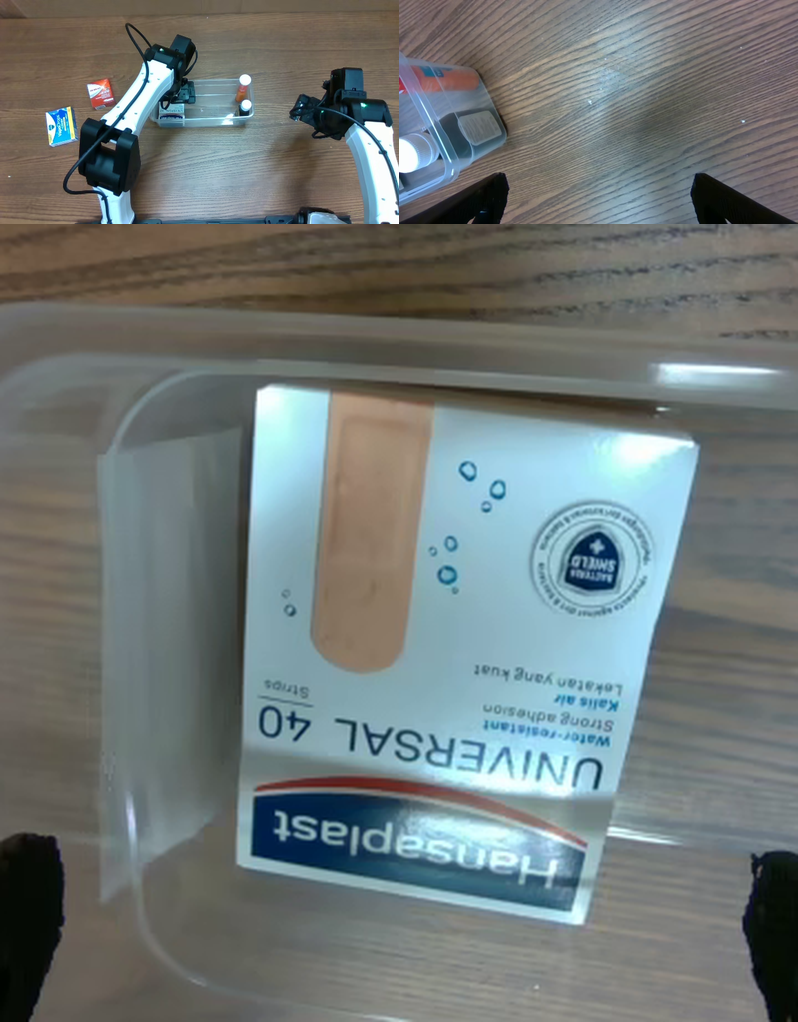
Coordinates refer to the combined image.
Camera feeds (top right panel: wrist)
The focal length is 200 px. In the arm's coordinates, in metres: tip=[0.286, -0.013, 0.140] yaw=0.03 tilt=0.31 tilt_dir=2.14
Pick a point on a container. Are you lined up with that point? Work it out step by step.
Container: at (436, 162)
Going straight down, the gripper lands at: (618, 120)
Gap right in the image ~ -0.156 m
Gap up in the image ~ -0.026 m
Image right, in the arm's axes = (cos(yaw), sin(yaw)) = (cos(0.03), sin(0.03)) = (1.000, 0.030)
Image up, in the arm's axes = (-sin(yaw), cos(yaw)) = (-0.030, 1.000)
Move = gap right * image right + gap up * image up = -0.156 * (1.000, 0.030) + (-0.026) * (-0.030, 1.000) = (-0.155, -0.031) m
Goal = tip + move = (0.286, -0.013) + (-0.155, -0.031) = (0.131, -0.044) m
Distance to move = sqrt((-0.155)**2 + (-0.031)**2) = 0.158 m
Lined up (within 0.02 m)? 0.158 >= 0.02, so no
